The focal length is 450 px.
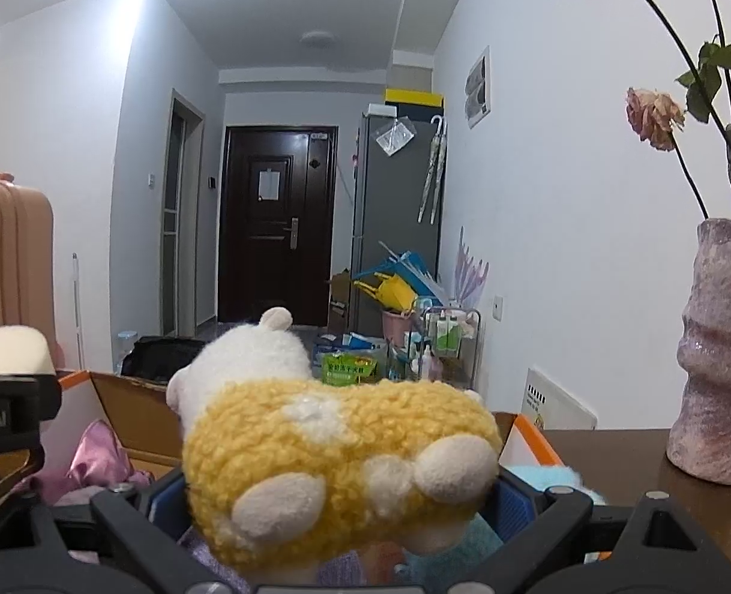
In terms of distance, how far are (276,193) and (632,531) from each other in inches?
182.43

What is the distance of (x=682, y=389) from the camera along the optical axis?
63.1cm

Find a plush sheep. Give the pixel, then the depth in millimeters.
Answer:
[341, 459], 105 millimeters

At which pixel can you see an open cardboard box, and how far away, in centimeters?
(137, 405), 29.9 centimeters

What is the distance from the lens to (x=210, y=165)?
13.339ft

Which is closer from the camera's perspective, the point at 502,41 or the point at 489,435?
the point at 489,435

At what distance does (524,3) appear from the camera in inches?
52.83

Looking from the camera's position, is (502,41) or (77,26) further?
(77,26)

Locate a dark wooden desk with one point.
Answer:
(702,501)

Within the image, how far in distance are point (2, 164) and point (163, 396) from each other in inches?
122.59

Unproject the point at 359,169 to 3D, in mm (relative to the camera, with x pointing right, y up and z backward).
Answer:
(-34, 824, -2806)

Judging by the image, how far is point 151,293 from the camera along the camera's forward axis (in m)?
3.014

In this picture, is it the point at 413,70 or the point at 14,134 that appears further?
the point at 413,70

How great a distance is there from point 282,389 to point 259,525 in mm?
39

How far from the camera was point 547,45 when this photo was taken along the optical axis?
1202mm

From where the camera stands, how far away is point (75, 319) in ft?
7.659

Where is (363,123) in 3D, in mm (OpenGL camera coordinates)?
(0, 1135, -2770)

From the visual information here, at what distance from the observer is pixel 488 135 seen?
1.891 m

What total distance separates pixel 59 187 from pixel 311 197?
8.572 ft

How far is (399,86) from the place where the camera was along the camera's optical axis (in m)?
3.410
